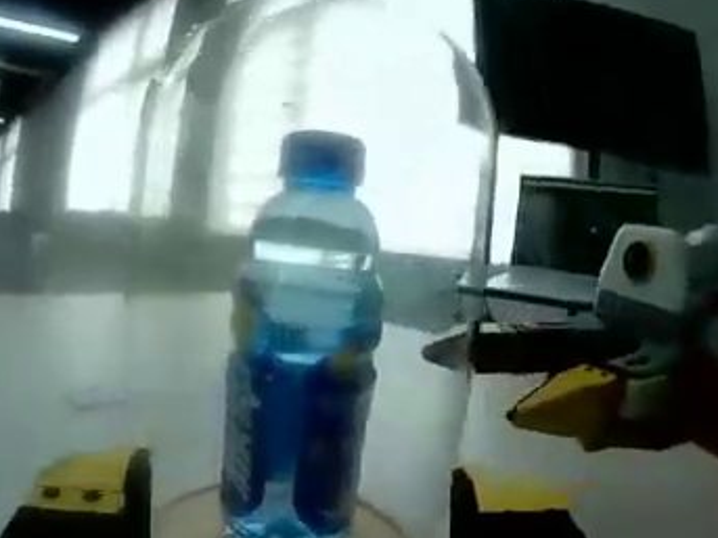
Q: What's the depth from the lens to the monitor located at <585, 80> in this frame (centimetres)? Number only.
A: 82.9
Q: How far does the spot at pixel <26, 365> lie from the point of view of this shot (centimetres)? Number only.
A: 42.0
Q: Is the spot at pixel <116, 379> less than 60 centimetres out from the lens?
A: yes
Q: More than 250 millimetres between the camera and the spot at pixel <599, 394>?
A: no
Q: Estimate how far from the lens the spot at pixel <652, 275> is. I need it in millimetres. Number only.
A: 233
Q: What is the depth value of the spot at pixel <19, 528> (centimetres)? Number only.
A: 5.7
